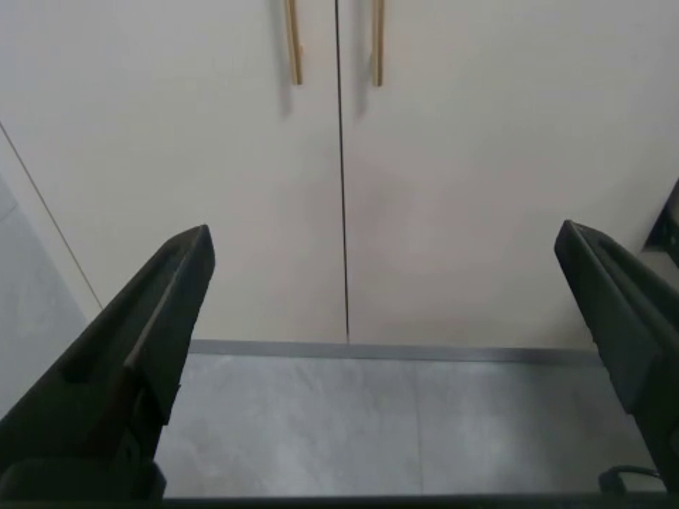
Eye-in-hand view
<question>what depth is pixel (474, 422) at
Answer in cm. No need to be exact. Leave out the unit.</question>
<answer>80</answer>
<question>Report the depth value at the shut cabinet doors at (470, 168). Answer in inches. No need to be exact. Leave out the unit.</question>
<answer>22</answer>
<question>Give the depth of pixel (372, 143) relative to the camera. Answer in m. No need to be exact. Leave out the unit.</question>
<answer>0.55</answer>
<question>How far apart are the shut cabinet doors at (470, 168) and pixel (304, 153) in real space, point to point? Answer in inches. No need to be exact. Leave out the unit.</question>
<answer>8</answer>
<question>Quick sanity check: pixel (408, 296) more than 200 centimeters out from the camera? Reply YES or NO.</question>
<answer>NO</answer>
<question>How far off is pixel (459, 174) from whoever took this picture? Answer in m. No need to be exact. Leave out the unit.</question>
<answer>0.57</answer>
